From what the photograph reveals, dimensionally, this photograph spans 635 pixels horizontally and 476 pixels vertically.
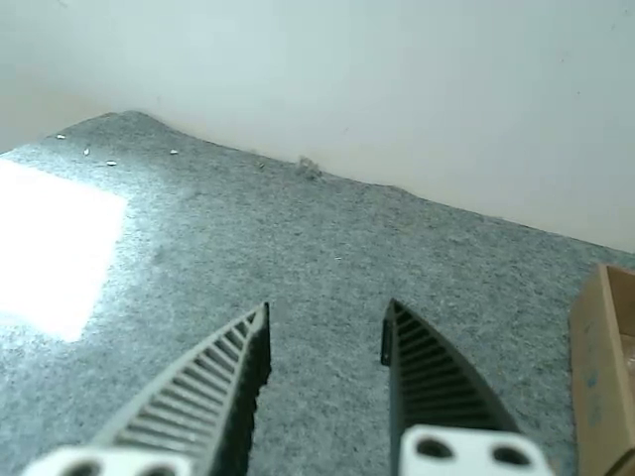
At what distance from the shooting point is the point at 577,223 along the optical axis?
52.1 cm

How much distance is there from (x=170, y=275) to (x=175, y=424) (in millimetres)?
316

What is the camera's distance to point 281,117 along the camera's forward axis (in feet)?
1.779

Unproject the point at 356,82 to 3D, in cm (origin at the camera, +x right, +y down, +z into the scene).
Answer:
(5.0, -16.7, 48.9)

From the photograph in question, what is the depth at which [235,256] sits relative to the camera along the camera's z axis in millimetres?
412

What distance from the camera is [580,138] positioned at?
1.504 ft

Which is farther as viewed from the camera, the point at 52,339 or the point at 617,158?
the point at 617,158

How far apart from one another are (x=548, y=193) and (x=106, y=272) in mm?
462

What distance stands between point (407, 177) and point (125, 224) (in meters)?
0.321

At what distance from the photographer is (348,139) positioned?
0.536 metres

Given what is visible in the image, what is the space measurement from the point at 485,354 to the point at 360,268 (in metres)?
0.129

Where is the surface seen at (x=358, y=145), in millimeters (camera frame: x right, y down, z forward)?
(57, -109, 537)

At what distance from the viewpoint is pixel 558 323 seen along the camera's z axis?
40.4 cm

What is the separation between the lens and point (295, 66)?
1.630 feet

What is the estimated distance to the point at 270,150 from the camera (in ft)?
1.892

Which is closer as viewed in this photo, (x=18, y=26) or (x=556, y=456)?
(x=556, y=456)

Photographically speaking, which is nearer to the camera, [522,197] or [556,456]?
[556,456]

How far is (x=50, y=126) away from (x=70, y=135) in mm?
186

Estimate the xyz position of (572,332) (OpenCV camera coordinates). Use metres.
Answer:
(0.220, 0.080, 0.380)

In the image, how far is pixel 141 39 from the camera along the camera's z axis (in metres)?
0.526

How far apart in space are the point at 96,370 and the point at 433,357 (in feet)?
0.900
